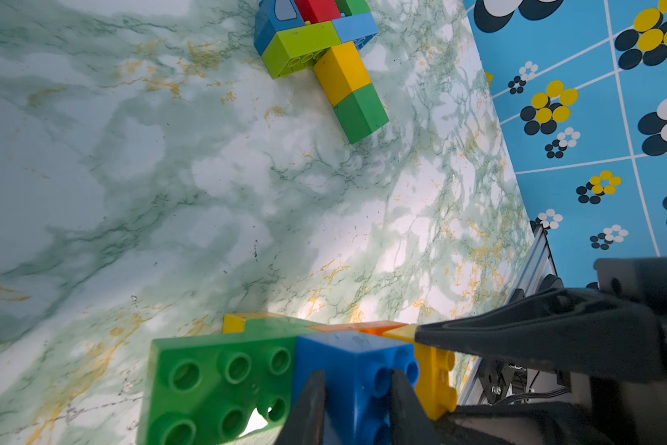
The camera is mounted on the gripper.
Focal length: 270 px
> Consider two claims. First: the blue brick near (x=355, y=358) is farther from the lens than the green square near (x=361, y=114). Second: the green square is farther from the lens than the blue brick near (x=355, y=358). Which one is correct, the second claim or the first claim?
the second claim
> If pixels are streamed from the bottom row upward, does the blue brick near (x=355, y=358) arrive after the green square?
no
